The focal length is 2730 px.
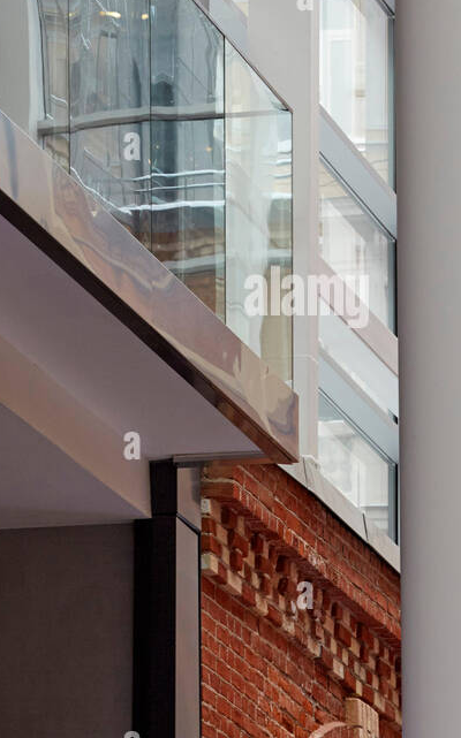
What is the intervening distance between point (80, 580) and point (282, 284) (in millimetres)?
1566

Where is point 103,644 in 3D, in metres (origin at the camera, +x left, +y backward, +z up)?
(0.53, -11.45, -1.15)

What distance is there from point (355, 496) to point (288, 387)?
5779mm

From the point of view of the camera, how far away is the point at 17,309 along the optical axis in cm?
970

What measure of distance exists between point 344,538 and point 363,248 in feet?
12.0

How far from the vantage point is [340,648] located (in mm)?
14015

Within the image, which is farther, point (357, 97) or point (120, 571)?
point (357, 97)

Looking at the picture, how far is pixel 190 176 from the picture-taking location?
10.3 metres

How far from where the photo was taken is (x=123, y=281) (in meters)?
9.59

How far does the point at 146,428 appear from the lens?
35.9 ft

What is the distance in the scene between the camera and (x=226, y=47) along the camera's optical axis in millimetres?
10731

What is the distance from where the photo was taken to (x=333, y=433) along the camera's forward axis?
53.2 feet

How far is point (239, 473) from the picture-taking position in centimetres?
1232

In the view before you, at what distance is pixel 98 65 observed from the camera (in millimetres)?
9604

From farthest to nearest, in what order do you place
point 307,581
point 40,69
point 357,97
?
1. point 357,97
2. point 307,581
3. point 40,69

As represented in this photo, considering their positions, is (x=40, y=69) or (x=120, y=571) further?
(x=120, y=571)

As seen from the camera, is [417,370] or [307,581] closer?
[417,370]

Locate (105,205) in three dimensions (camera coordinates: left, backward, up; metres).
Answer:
(0.44, -9.55, 0.57)

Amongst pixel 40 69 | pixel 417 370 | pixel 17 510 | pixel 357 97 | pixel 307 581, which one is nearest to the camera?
pixel 417 370

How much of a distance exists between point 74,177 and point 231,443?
1993mm

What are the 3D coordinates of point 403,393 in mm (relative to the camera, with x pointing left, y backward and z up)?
(-474, -7459, -66)

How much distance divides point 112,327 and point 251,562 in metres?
2.99

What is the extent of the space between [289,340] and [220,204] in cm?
87
